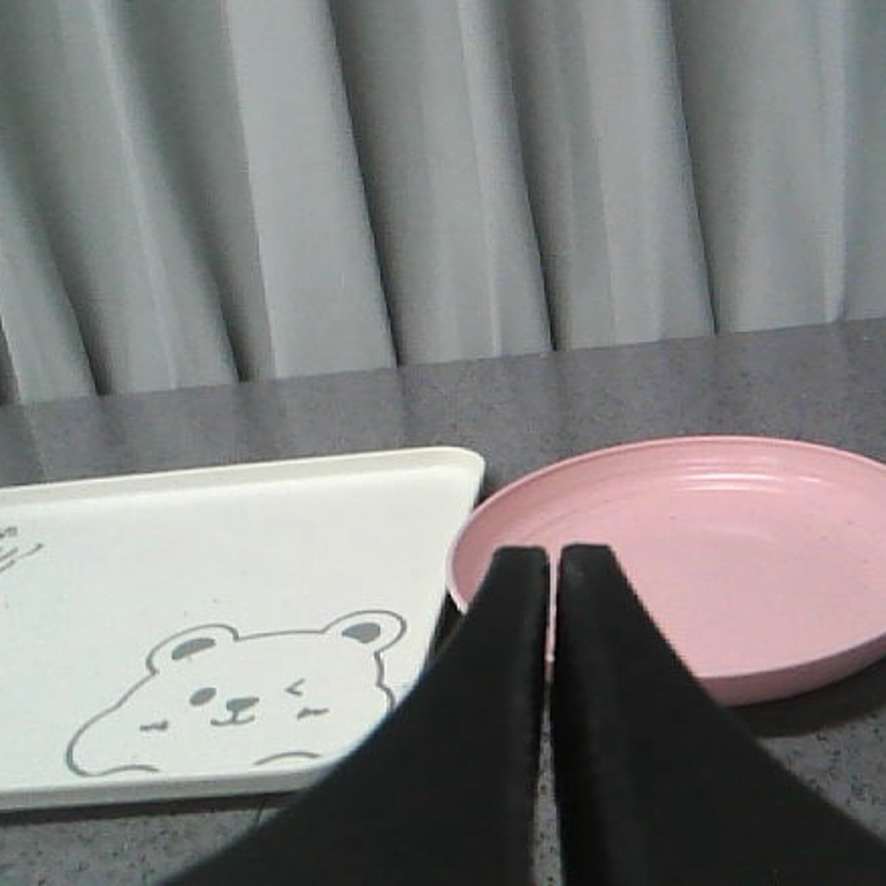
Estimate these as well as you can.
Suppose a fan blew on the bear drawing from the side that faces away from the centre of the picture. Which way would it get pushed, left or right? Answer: right
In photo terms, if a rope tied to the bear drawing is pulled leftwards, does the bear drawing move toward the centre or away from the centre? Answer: away from the centre
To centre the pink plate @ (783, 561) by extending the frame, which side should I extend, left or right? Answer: right
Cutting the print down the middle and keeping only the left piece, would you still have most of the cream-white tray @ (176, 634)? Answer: yes
